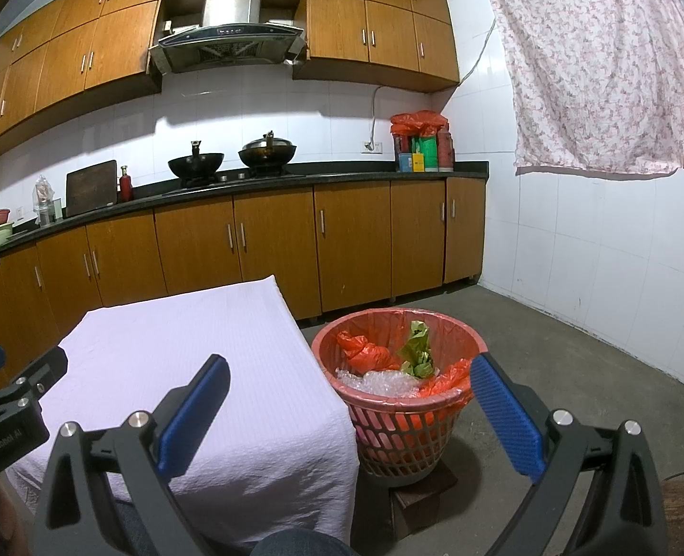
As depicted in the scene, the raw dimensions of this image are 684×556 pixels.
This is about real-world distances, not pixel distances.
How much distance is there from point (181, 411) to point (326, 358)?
41.3 cm

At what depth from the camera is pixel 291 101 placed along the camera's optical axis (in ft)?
5.400

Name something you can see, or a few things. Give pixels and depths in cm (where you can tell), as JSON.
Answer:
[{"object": "lilac cloth", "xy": [200, 356]}, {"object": "crumpled red bag", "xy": [365, 349], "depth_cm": 49.9}, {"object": "red plastic trash basket", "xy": [401, 423], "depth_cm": 34.5}, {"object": "flowered cloth", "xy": [606, 70]}]

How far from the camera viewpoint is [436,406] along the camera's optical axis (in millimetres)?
316

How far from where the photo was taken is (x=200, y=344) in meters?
0.460

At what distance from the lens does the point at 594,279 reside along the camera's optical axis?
1.085 metres

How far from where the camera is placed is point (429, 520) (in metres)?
0.474

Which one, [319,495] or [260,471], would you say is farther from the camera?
[319,495]

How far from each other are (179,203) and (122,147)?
85.6cm

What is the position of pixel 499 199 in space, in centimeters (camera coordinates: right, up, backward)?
(99.3, 50.0, -161.4)

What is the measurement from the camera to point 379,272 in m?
1.582

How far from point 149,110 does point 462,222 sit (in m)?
2.121

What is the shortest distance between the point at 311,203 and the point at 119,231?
930mm

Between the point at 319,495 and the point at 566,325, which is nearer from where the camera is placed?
the point at 319,495

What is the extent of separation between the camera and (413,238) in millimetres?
1598

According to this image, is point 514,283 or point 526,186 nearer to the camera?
point 526,186

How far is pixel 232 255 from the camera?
50.08 inches

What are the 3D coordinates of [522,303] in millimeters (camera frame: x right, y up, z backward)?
(1126, -158, -1574)
